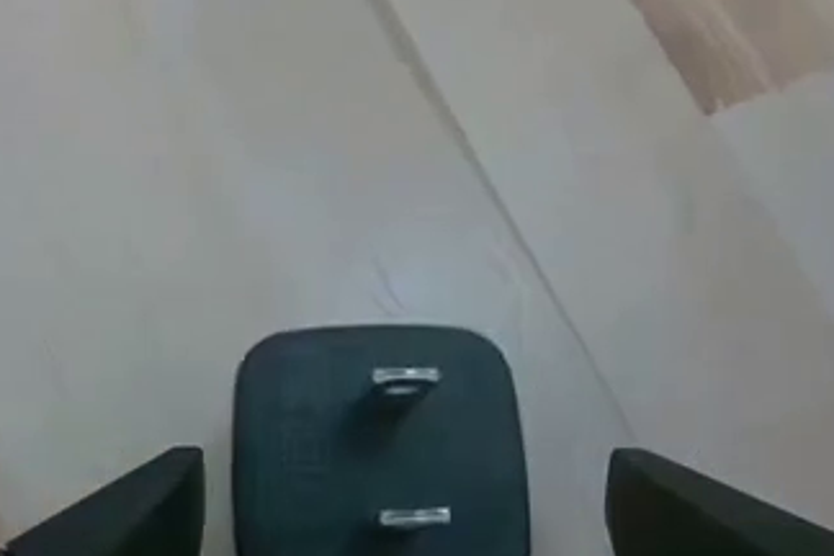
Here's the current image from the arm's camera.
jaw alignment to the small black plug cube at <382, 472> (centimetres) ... 0.5 left, then 1.2 up
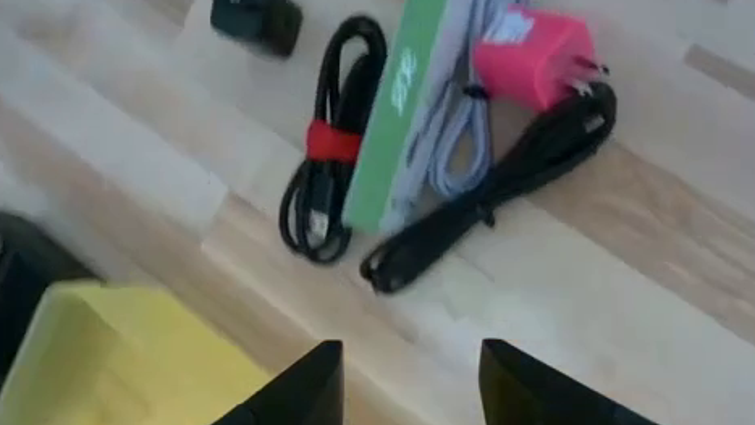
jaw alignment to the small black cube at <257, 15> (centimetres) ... 6.6 left, then 8.8 up
